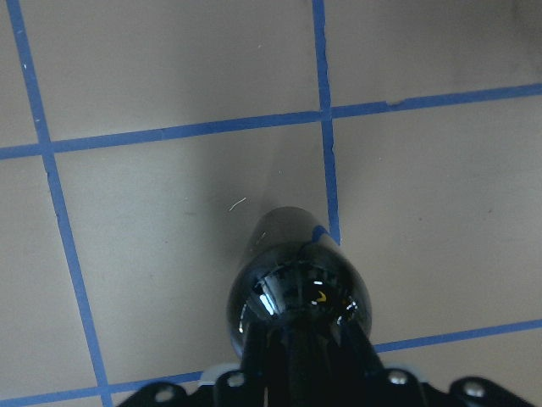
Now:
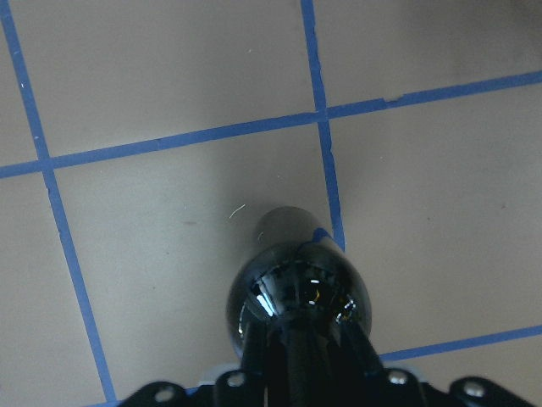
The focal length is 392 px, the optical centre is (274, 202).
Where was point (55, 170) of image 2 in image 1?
[55, 155]
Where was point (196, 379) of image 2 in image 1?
[188, 366]
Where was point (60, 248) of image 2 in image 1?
[57, 233]
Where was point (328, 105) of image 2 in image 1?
[332, 105]
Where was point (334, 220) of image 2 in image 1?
[331, 217]
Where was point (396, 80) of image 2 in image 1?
[399, 85]
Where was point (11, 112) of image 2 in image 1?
[12, 93]
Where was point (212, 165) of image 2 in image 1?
[215, 158]
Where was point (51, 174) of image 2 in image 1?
[51, 158]
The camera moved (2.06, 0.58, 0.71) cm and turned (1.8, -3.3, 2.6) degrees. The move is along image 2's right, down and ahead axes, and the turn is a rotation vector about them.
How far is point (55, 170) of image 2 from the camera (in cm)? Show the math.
Same point in image 1: (55, 155)
Lens distortion: small
Without the rotation = (55, 155) rotated by (-1.8, 3.3, -2.6) degrees = (83, 178)
Disparity in x = 83 - 55 = 28 px
Pixels from centre = 83 - 274 = -191 px
Depth = (focal length * move right - pixels from centre * move ahead) / disparity = (392 * 2.06 - (-191) * 0.71) / 28 = (807.52 - (-135.61)) / 28 = 943.13 / 28 = 33.7 cm
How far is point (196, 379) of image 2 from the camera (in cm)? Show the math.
Same point in image 1: (188, 366)
Lens distortion: small
Without the rotation = (188, 366) rotated by (-1.8, 3.3, -2.6) degrees = (218, 382)
Disparity in x = 218 - 196 = 22 px
Pixels from centre = 218 - 274 = -56 px
Depth = (focal length * move right - pixels from centre * move ahead) / disparity = (392 * 2.06 - (-56) * 0.71) / 22 = (807.52 - (-39.76)) / 22 = 847.28 / 22 = 38.5 cm
